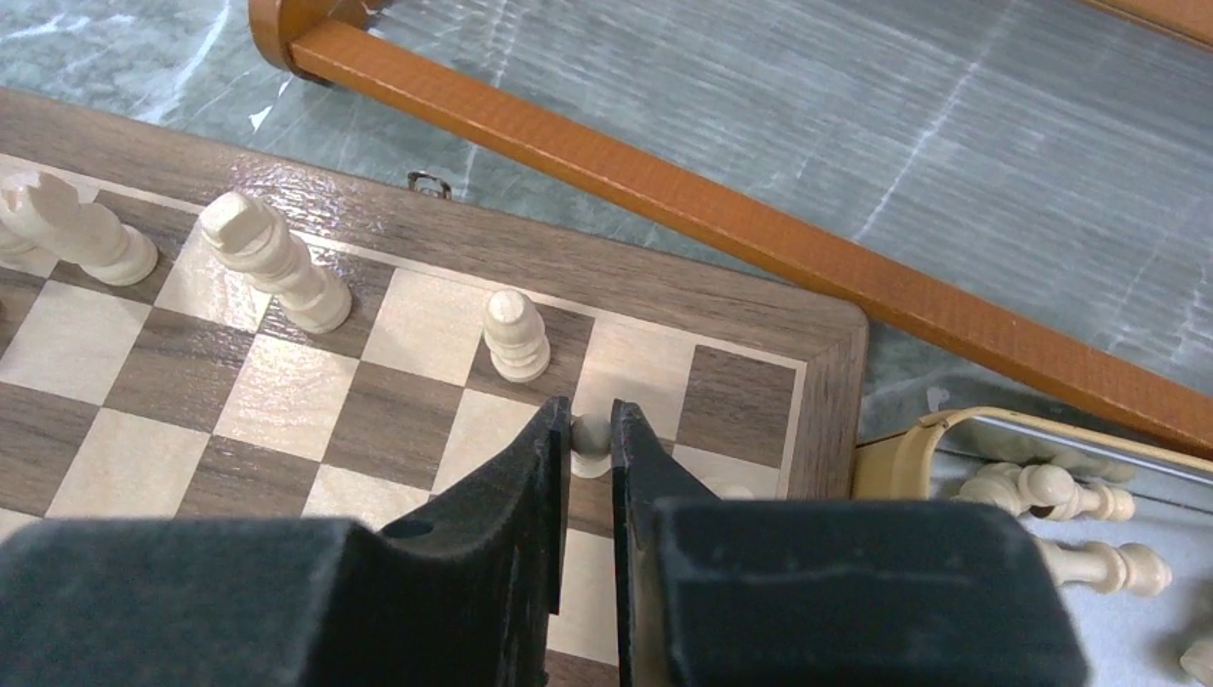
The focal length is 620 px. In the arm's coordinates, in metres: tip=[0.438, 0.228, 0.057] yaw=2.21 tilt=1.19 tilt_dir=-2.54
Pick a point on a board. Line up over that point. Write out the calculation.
Board: at (188, 411)
Where the gripper would land: (590, 436)
Error right in the picture ≈ -0.109 m
Error up in the picture ≈ 0.005 m
Picture right, in the arm's axes = (cos(yaw), sin(yaw)) = (cos(2.21), sin(2.21)) = (-0.597, 0.803)
Picture up, in the arm's axes = (-sin(yaw), cos(yaw)) = (-0.803, -0.597)
Move = error right × picture right + error up × picture up = -0.109 × (-0.597, 0.803) + 0.005 × (-0.803, -0.597) = (0.061, -0.091) m
Goal = tip + move = (0.438, 0.228) + (0.061, -0.091) = (0.499, 0.137) m
Distance to move = √(0.061² + (-0.091)²) = 0.110 m
Lined up before moving (within 0.02 m)? 0.110 ≥ 0.02, so no
